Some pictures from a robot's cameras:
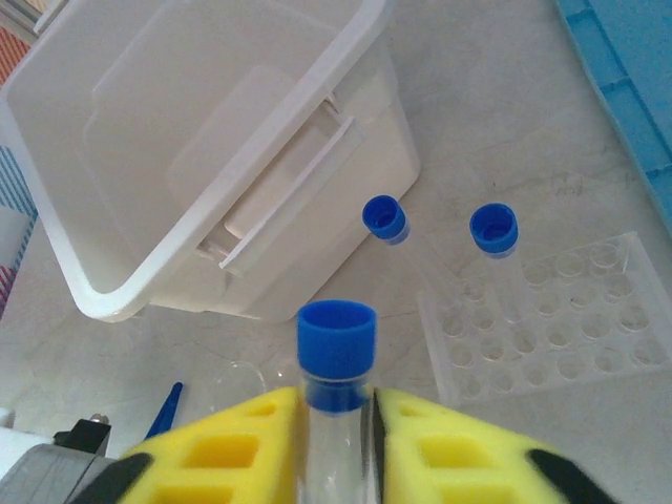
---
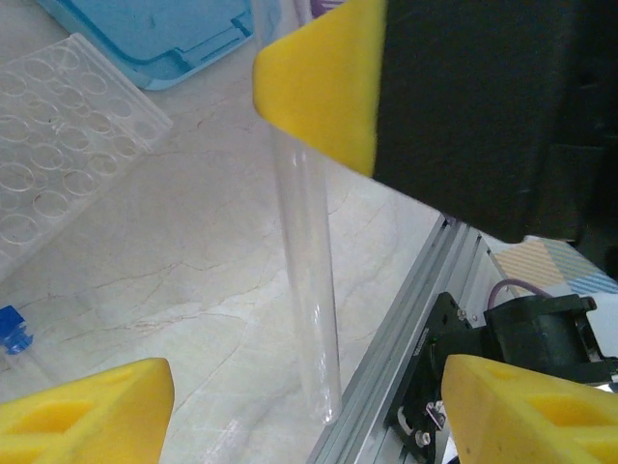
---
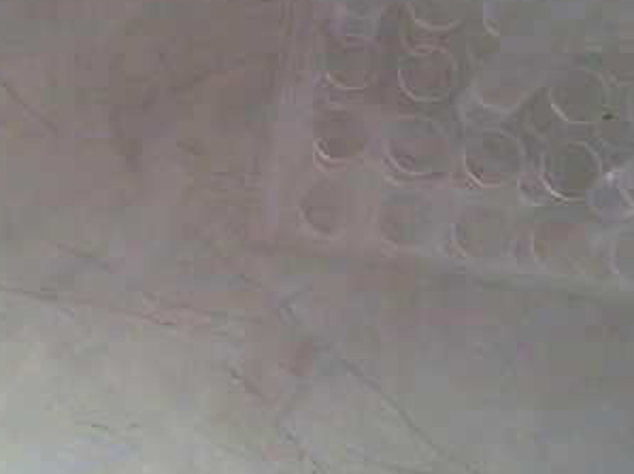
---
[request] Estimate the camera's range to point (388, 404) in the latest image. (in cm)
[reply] About 23.8 cm.
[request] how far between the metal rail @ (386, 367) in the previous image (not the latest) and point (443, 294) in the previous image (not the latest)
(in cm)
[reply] About 15.2 cm, straight-line.
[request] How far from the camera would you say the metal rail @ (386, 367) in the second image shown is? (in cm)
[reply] The depth is 35.4 cm.
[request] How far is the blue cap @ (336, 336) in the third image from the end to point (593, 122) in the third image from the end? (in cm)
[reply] Just about 31.3 cm.
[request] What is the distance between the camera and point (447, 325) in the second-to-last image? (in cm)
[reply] 43.9 cm from the camera.
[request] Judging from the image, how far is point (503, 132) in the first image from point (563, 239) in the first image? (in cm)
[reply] 10.0 cm or so.
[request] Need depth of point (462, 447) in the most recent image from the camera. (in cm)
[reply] Roughly 23.8 cm.
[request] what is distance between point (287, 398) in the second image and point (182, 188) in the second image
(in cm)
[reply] Somewhere around 16.9 cm.
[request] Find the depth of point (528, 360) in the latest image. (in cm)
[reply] Roughly 24.1 cm from the viewpoint.
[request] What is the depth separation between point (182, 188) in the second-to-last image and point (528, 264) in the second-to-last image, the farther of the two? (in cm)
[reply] Point (528, 264) in the second-to-last image is 34.6 cm farther back.
